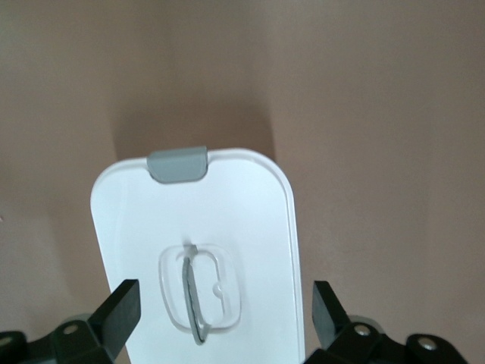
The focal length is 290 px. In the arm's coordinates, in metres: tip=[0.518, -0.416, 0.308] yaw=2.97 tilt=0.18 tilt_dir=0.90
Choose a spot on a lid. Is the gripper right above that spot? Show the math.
Lid: pixel (194, 223)
Going straight down, the gripper lands at: (248, 207)
Gap right in the image ≈ -0.060 m
Gap up in the image ≈ -0.021 m
Image right, in the arm's axes = (cos(yaw), sin(yaw)) = (cos(2.97), sin(2.97)) = (-0.985, 0.171)
Image up, in the arm's axes = (-sin(yaw), cos(yaw)) = (-0.171, -0.985)
Move = gap right × image right + gap up × image up = -0.060 × (-0.985, 0.171) + (-0.021) × (-0.171, -0.985) = (0.063, 0.010) m
Target = tip + move = (0.518, -0.416) + (0.063, 0.010) = (0.581, -0.406) m
Length of the move = √(0.063² + 0.010²) = 0.064 m
Lined up (within 0.02 m)? 0.064 ≥ 0.02, so no
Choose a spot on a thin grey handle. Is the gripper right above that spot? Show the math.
Thin grey handle: pixel (199, 327)
Going straight down, the gripper lands at: (248, 207)
Gap right in the image ≈ -0.061 m
Gap up in the image ≈ -0.157 m
Image right, in the arm's axes = (cos(yaw), sin(yaw)) = (cos(2.97), sin(2.97)) = (-0.985, 0.171)
Image up, in the arm's axes = (-sin(yaw), cos(yaw)) = (-0.171, -0.985)
Move = gap right × image right + gap up × image up = -0.061 × (-0.985, 0.171) + (-0.157) × (-0.171, -0.985) = (0.087, 0.144) m
Target = tip + move = (0.518, -0.416) + (0.087, 0.144) = (0.605, -0.272) m
Length of the move = √(0.087² + 0.144²) = 0.168 m
Lined up (within 0.02 m)? 0.168 ≥ 0.02, so no
